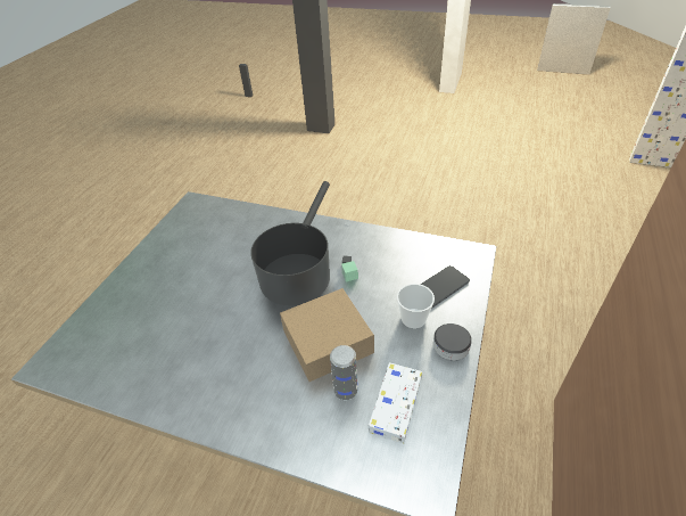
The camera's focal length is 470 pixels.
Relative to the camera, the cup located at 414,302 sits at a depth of one hundred eighteen centimetres.
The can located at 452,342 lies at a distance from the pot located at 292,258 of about fifty-one centimetres.
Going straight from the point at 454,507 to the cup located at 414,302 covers forty-seven centimetres.
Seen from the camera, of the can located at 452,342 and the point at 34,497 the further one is the point at 34,497.
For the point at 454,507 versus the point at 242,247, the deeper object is the point at 242,247.
